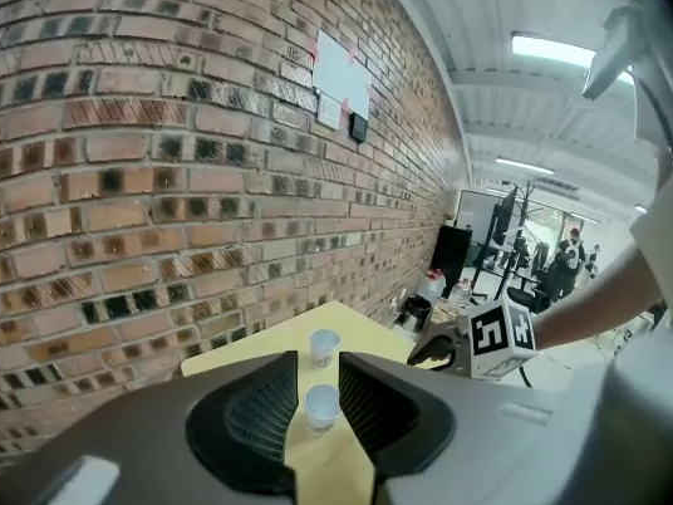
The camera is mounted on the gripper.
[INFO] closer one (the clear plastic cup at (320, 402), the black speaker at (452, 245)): clear plastic cup
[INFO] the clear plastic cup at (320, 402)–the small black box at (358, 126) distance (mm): 802
